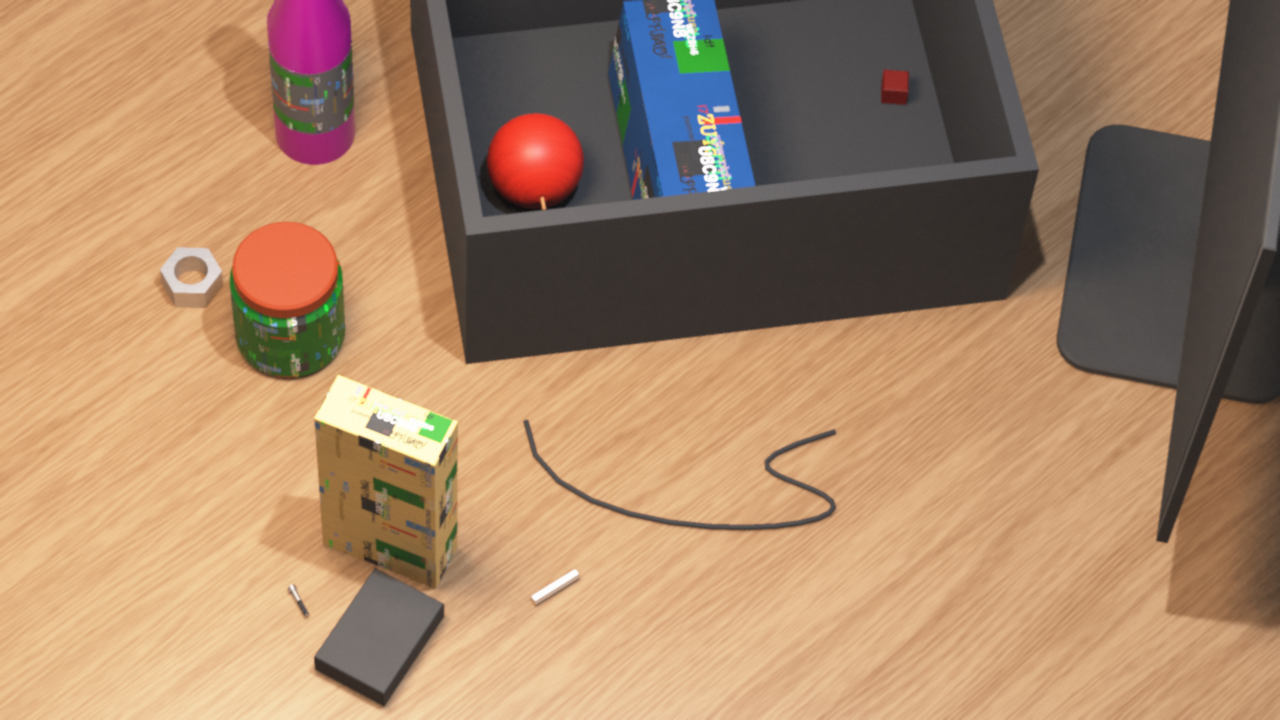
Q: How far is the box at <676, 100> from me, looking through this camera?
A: The camera is 251cm from the box at <676, 100>.
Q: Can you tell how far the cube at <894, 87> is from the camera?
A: 262cm, roughly.
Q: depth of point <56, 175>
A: Point <56, 175> sits about 257cm away.
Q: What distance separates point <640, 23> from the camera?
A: Maybe 254cm.
